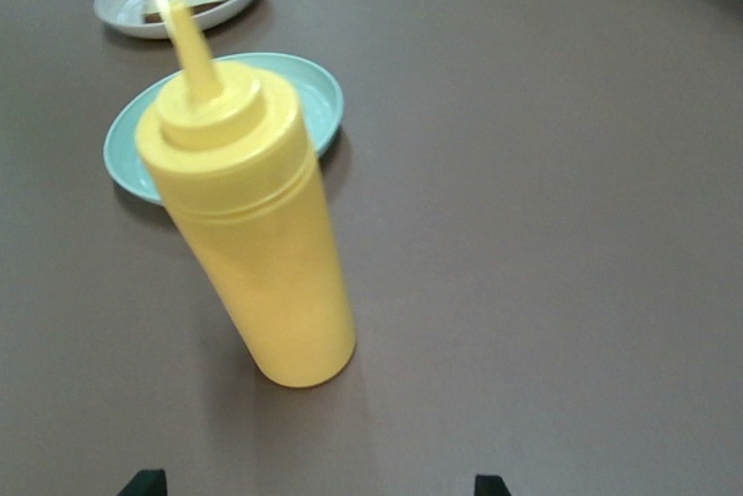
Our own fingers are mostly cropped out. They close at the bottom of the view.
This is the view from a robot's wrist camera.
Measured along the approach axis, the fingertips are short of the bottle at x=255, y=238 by four centimetres.
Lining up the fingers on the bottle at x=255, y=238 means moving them three centimetres to the left and eight centimetres up.
